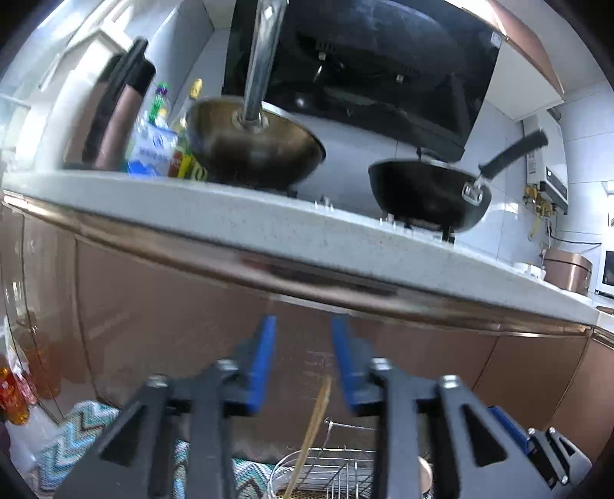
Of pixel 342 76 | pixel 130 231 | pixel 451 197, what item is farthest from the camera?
pixel 342 76

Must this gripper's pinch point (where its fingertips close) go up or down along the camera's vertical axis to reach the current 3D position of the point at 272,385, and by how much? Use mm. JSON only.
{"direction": "down", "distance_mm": 98}

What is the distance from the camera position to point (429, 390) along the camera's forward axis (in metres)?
0.07

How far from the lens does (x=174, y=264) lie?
20.0 centimetres

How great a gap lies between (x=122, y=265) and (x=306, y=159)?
375 mm

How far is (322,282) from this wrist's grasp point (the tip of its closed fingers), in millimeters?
74

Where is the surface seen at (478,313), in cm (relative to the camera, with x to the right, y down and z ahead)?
(19.9, 6.2, 21.0)

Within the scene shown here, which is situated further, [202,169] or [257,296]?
[202,169]

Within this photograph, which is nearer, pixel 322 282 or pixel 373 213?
pixel 322 282

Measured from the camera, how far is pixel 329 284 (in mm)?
202

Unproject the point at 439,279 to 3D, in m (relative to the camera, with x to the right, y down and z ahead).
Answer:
(0.129, 0.020, 0.198)

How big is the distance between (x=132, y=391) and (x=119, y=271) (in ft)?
0.59

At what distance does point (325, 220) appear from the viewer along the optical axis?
0.626ft

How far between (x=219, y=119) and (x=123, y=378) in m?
0.44

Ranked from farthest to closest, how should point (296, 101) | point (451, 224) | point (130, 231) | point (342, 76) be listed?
point (296, 101) > point (342, 76) > point (451, 224) > point (130, 231)

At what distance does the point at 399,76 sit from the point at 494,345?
2.470ft

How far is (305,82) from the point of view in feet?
2.00

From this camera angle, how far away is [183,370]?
21.8 centimetres

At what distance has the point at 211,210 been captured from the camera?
7.45 inches

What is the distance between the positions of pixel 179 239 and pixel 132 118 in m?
0.35

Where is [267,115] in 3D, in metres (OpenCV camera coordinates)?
(-0.059, -0.229, 0.326)

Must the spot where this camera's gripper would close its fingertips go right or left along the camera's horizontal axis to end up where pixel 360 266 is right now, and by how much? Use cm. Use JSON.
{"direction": "right", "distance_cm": 4.8}

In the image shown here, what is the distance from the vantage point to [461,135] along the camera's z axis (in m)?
0.62

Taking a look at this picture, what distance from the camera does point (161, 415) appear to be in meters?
0.05

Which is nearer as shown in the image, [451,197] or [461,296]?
[461,296]

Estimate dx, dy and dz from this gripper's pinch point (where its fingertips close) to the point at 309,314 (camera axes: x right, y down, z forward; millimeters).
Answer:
(5, 15, 76)

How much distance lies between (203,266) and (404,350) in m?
0.21
